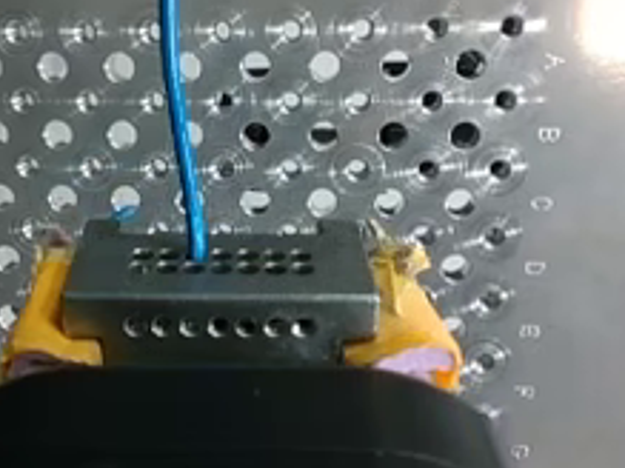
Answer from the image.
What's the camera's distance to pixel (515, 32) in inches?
9.6 inches
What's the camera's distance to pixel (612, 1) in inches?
9.5 inches
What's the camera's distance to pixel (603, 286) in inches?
10.4 inches
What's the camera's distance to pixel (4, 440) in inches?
3.1 inches
